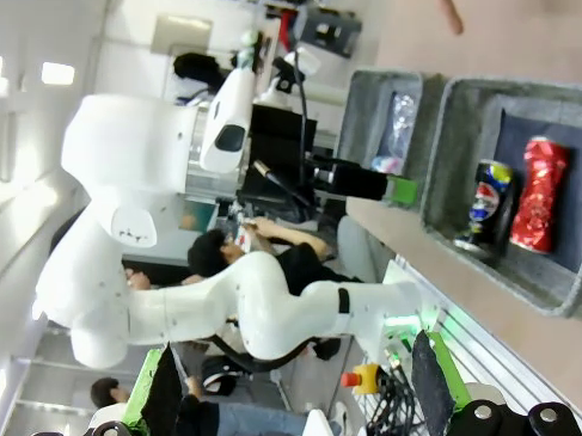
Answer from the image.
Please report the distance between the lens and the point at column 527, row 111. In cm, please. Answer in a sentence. The photo places the point at column 527, row 111 at a depth of 49.0 cm.
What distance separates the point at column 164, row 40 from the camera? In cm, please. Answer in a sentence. From the look of it, the point at column 164, row 40 is 493.6 cm from the camera.
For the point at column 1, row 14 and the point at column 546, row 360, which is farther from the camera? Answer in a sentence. Depth comparison of the point at column 1, row 14 and the point at column 546, row 360: the farther is the point at column 1, row 14.
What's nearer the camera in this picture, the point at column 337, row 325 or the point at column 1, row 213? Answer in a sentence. Looking at the point at column 337, row 325 and the point at column 1, row 213, what sits nearer the lens is the point at column 337, row 325.
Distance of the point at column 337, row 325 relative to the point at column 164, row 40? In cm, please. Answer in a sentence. Measured in 3D, the distance from the point at column 164, row 40 to the point at column 337, row 325 is 500.6 cm.
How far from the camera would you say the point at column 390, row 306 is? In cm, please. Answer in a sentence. Looking through the camera, the point at column 390, row 306 is about 90.3 cm away.
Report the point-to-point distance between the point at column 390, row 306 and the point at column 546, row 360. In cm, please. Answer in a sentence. From the point at column 390, row 306 to the point at column 546, row 360 it is 48.6 cm.
